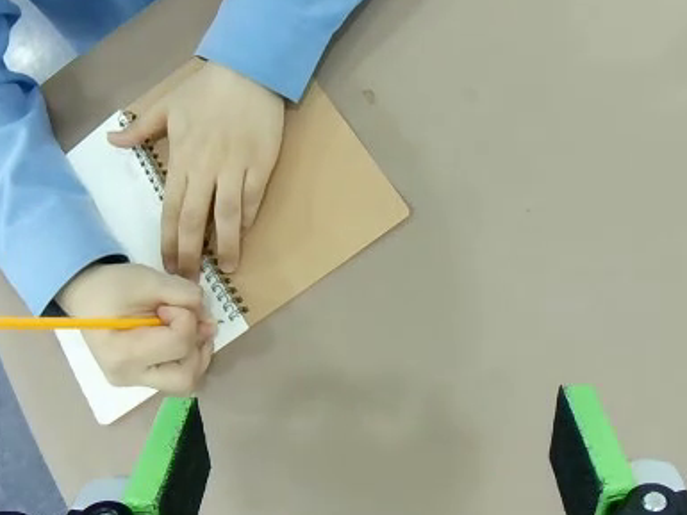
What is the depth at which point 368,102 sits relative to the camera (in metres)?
0.459

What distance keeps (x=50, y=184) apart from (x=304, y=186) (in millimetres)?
185

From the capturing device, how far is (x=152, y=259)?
0.475 metres

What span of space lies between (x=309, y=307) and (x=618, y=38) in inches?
11.73

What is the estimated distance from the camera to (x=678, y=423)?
0.387 metres

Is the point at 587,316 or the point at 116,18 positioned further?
the point at 116,18

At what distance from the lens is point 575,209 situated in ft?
1.374

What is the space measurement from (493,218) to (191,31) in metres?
0.285

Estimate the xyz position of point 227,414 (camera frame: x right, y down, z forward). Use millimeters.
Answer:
(-83, 114, 453)

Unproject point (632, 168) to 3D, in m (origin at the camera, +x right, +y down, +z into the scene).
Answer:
(0.200, -0.059, 0.413)

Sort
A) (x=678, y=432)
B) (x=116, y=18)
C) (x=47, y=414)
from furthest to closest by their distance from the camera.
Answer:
1. (x=116, y=18)
2. (x=47, y=414)
3. (x=678, y=432)

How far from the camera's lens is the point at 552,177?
425mm

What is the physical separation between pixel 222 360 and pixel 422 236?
0.551 ft

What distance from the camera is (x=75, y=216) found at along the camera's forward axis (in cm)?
42.1

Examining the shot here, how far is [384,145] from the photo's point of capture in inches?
17.81

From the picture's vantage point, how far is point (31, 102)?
0.479m

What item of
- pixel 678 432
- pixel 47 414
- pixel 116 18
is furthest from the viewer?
pixel 116 18

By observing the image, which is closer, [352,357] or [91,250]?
[91,250]

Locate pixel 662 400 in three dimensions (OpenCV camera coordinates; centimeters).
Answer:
(21.3, 9.9, 39.1)

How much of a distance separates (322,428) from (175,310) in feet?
0.433

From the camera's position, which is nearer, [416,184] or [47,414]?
[416,184]

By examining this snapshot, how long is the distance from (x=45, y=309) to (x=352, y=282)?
8.38 inches

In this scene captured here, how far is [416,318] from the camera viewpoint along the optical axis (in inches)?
17.05
